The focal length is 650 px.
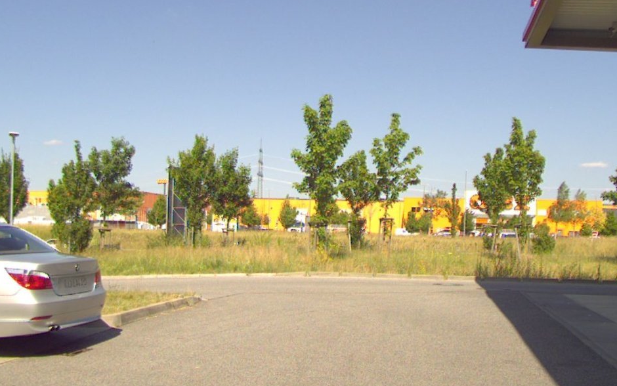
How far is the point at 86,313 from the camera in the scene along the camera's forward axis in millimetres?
8172

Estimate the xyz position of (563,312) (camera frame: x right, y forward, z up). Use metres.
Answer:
(4.51, 11.76, -2.05)

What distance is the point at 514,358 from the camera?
7.51m

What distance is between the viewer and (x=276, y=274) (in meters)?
20.6

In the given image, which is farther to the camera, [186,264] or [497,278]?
[186,264]

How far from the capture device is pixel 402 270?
2080 cm

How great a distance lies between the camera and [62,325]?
22.9 feet

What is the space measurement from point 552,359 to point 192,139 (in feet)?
81.0

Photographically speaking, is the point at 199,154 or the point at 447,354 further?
the point at 199,154

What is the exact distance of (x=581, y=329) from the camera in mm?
9734

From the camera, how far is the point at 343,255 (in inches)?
1062

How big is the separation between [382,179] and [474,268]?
8.56 meters

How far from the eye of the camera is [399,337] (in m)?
8.70

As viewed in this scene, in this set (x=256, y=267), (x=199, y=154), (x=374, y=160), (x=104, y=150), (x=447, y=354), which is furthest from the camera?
(x=104, y=150)

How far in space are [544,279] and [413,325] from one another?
1031 centimetres

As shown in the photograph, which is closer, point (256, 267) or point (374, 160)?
point (256, 267)

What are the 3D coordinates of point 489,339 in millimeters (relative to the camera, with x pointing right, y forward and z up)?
(2387, 8692, -1871)

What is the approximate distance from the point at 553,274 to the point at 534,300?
735cm

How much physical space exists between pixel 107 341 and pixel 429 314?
17.7 ft

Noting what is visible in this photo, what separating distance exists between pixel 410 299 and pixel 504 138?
15.1 metres

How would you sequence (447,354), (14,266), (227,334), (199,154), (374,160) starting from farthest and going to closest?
(199,154), (374,160), (227,334), (447,354), (14,266)

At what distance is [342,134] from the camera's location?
1022 inches

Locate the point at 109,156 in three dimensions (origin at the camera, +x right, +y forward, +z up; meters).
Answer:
(-10.19, 32.53, 1.80)
